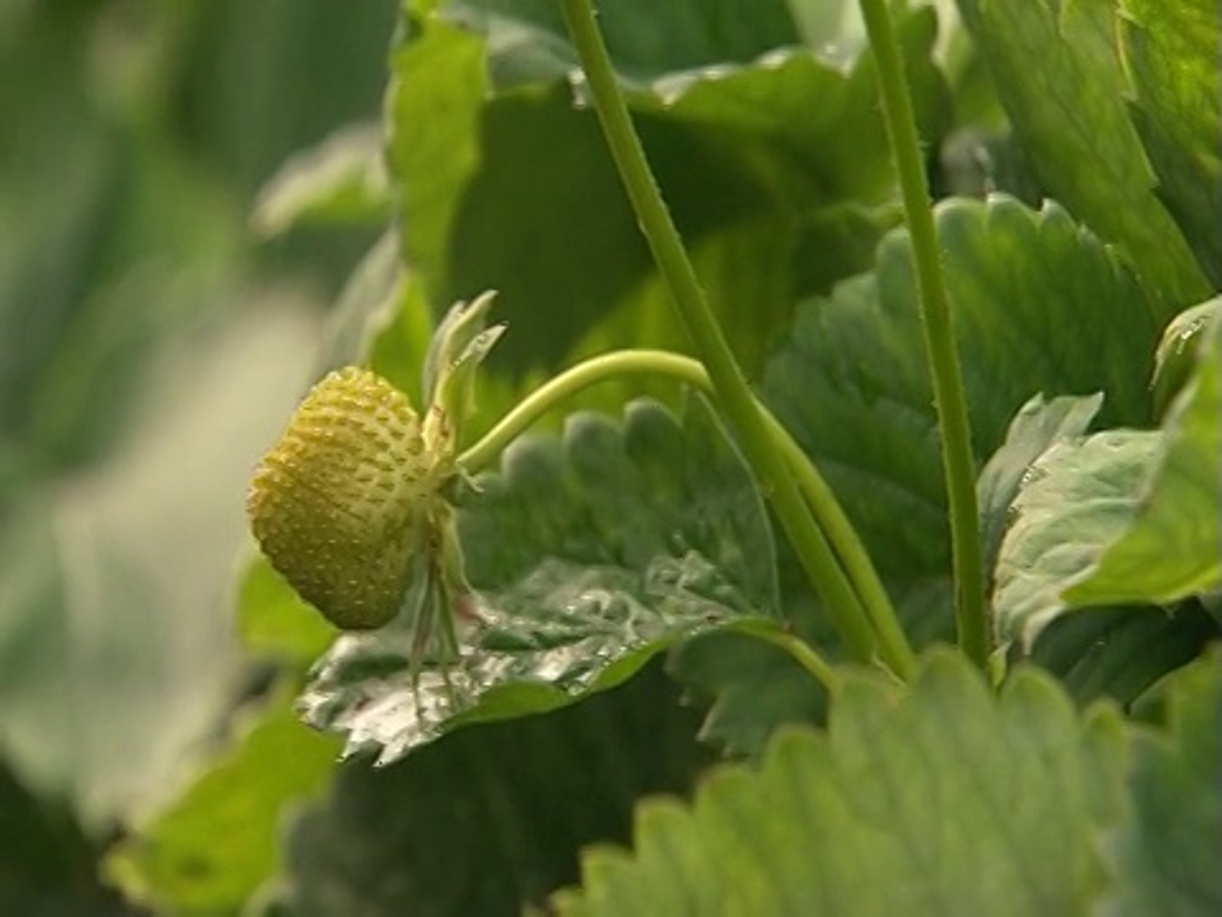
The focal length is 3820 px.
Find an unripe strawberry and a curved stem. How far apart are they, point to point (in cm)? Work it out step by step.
Unripe strawberry: at (350, 497), depth ≈ 35.7 cm
Curved stem: at (785, 441), depth ≈ 35.7 cm
Gap across the image ≈ 4.1 cm
Depth gap = 35.7 - 35.7 = 0.0 cm
Total distance = √(gap across the image² + depth gap²) = √(4.1² + 0.0²) = 4.1 cm
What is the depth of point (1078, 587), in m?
0.316
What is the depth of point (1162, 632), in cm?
35.2
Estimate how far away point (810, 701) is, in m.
0.386
